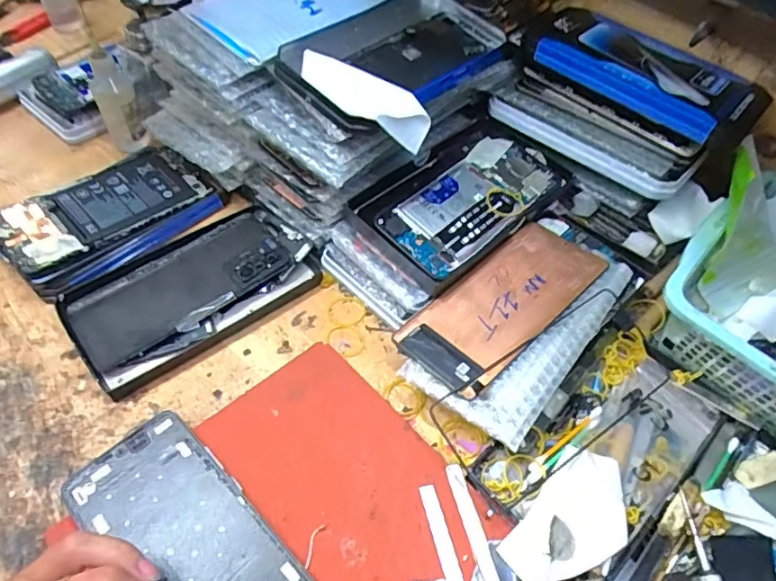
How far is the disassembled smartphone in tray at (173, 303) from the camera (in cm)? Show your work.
Edge pixels: (80, 357), (298, 231)
Actual span ≈ 19.4 cm
Span in the image = √((298 - 80)² + (357 - 231)²) = 252 px
Focal length ≈ 540 px
Distance from the camera = focal length × actual span / span in the image = 540 × 19.4 / 252 = 41.6 cm
